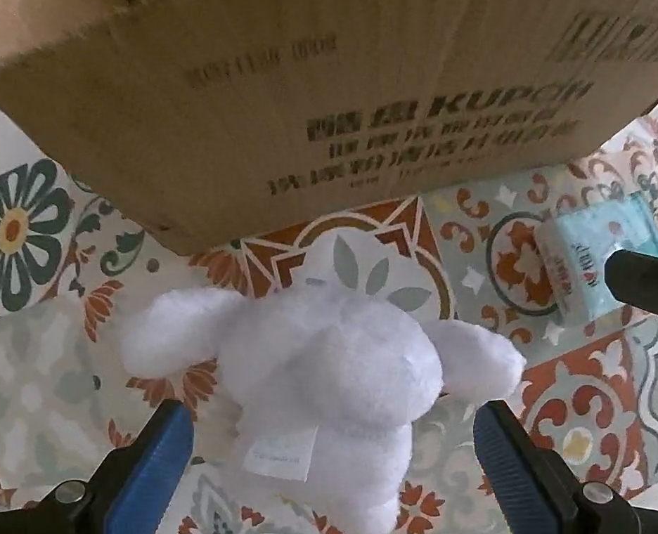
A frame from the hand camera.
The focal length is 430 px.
Where in the image do you see the cardboard box, and how far from the camera (in millimeters)? -> (x=339, y=96), 106 mm
Give me the range from the camera to the spot at pixel (x=475, y=116). (in millimeters) Roughly is fine. -> 134 mm.
quick check: the spot at pixel (x=15, y=231) or the spot at pixel (x=225, y=369) closer to cam? -> The spot at pixel (x=225, y=369).
In this picture, how far from the camera is the white plush toy @ (x=332, y=370)? (in millimeters) Roughly is fine. -> 111 mm.
